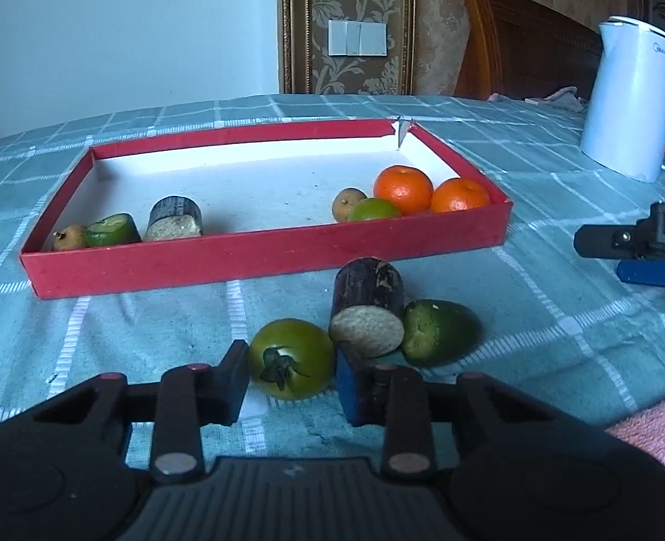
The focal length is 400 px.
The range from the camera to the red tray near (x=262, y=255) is 213mm.
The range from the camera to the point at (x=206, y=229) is 260mm.
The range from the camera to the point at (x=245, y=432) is 144mm.
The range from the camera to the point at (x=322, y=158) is 371mm.
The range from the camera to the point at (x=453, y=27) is 1044mm.
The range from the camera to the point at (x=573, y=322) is 203mm.
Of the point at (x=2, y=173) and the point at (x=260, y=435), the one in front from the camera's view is the point at (x=260, y=435).
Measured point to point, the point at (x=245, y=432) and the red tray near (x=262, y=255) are 100mm apart.
